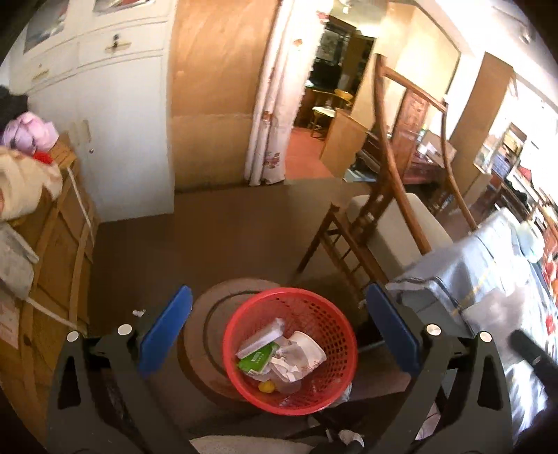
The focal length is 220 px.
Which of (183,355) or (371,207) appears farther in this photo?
(371,207)

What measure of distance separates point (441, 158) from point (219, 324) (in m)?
2.442

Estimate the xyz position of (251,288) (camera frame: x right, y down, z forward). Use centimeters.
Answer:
(-7.0, 16.4, 52.1)

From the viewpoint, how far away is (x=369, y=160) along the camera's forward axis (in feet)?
5.659

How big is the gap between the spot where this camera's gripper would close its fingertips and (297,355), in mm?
268

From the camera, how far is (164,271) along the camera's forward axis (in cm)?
87.7

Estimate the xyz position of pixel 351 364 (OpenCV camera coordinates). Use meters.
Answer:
(0.111, 0.220, 0.270)

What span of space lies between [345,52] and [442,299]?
401.3cm

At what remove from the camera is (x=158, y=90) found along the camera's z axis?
633 millimetres

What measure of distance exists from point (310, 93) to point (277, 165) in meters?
1.984

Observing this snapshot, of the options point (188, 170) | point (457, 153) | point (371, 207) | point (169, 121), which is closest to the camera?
point (371, 207)

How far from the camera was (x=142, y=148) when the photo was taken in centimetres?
78.9

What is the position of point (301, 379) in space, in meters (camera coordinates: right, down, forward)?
(0.041, 0.296, 0.330)

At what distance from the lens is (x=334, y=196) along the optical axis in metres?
1.671

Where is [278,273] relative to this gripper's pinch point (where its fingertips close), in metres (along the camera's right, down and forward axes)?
(-0.004, 0.210, 0.913)

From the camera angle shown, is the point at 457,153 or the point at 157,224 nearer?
the point at 157,224

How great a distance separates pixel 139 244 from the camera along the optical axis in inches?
36.57

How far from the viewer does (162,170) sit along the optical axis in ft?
3.032

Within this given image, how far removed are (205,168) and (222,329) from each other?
4.056ft

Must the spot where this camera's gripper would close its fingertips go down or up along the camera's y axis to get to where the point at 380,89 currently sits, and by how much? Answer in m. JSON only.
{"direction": "up", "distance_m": 0.416}

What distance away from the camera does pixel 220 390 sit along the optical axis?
0.330 m

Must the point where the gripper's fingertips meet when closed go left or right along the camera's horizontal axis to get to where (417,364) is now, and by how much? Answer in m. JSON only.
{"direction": "right", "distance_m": 0.048}

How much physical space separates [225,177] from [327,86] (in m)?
2.858

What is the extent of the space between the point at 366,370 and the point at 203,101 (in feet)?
5.420

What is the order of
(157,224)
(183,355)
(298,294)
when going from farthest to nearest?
1. (157,224)
2. (183,355)
3. (298,294)

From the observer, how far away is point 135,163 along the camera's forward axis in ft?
2.698

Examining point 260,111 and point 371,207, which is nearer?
point 371,207
